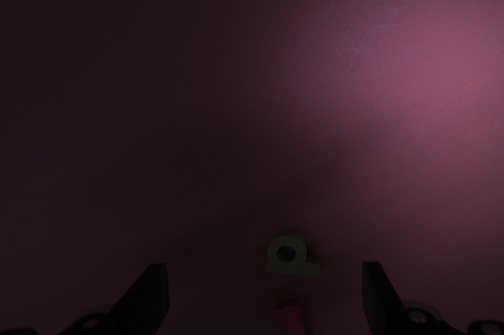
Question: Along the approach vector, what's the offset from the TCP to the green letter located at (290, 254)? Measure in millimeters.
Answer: 48

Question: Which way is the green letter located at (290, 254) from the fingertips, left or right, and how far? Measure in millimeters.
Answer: right: 13

